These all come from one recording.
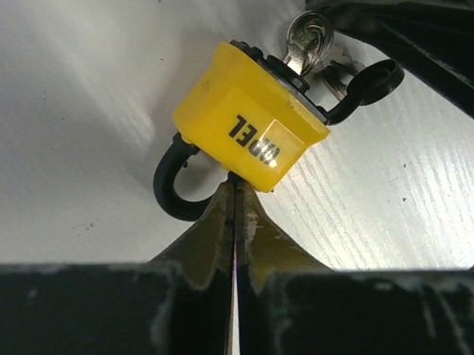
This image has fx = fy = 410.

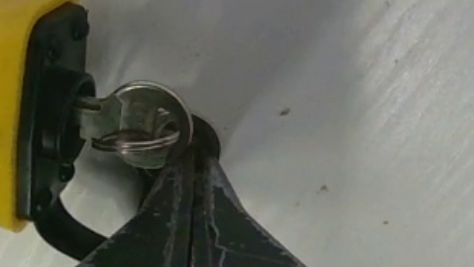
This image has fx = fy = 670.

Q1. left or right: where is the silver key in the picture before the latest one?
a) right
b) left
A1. a

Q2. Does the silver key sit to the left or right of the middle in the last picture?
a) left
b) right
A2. a

